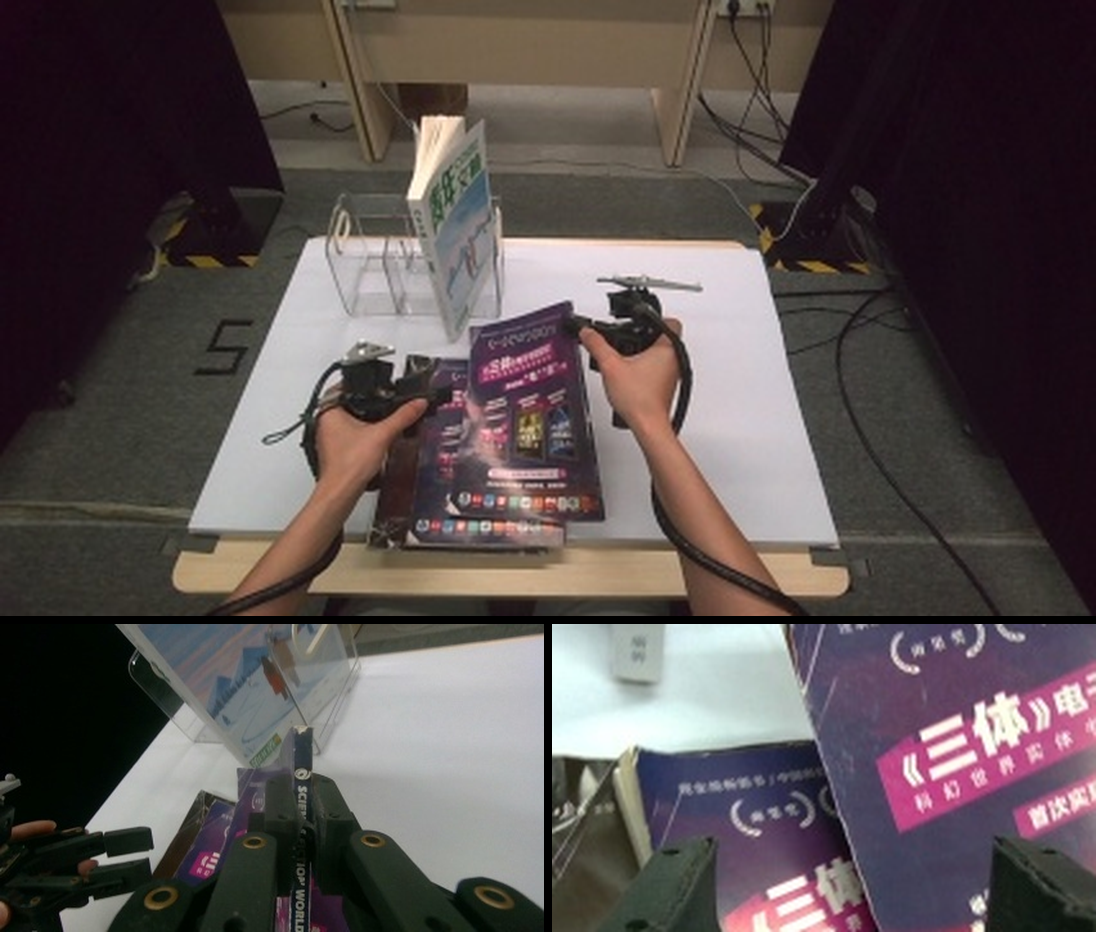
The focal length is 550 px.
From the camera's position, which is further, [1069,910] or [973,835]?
[973,835]

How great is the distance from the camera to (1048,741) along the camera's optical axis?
0.582 feet

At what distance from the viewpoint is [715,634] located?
0.247 metres

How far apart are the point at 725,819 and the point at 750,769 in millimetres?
24

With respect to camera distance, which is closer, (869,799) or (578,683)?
(869,799)

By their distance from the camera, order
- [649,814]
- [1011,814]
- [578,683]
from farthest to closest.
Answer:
[578,683] → [1011,814] → [649,814]

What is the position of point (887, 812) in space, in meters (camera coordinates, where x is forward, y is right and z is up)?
(0.172, 0.020, -0.011)

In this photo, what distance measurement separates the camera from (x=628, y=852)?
6.40 inches

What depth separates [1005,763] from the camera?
177mm

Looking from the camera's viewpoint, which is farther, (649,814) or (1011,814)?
(1011,814)

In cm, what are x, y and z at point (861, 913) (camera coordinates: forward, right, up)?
(16.6, 1.2, -4.2)

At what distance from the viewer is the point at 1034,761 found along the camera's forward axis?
17.7cm

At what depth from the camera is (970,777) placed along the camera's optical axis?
0.176m

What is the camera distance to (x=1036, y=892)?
3.33 inches

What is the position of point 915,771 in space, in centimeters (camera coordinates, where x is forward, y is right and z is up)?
(17.4, 2.8, 0.2)

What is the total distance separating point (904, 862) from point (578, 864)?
97mm

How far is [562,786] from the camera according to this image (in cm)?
16.4

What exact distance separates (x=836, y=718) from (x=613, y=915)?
115 millimetres

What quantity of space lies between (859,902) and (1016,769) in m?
0.065

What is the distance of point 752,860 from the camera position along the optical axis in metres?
0.163

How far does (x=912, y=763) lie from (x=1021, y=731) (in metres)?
0.036

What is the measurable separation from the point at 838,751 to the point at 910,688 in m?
0.030

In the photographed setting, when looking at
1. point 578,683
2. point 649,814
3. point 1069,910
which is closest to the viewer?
point 1069,910
